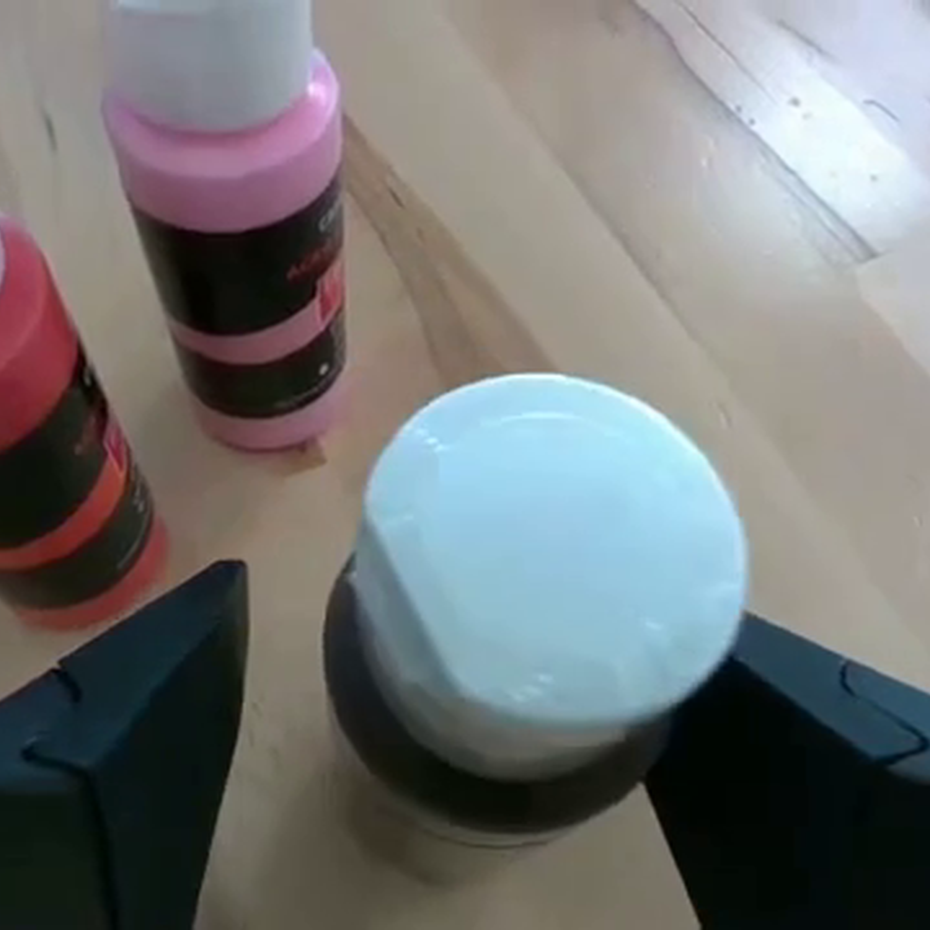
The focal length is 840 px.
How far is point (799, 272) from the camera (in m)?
0.199
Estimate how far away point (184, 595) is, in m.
0.093
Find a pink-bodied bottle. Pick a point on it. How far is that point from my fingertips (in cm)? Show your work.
Where the fingertips would meet: at (443, 600), depth ≈ 10.9 cm
Pink-bodied bottle: at (220, 104), depth ≈ 10.4 cm
Forward = object depth − fingertip depth = 10.4 − 10.9 = -0.5 cm
Right of the fingertips ≈ -2.8 cm
Down from the fingertips ≈ -6.2 cm
Distance = √(forward² + right² + down²) = √((-0.5)² + (-2.8)² + (-6.2)²) = 6.8 cm
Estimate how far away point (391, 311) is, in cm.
19.3
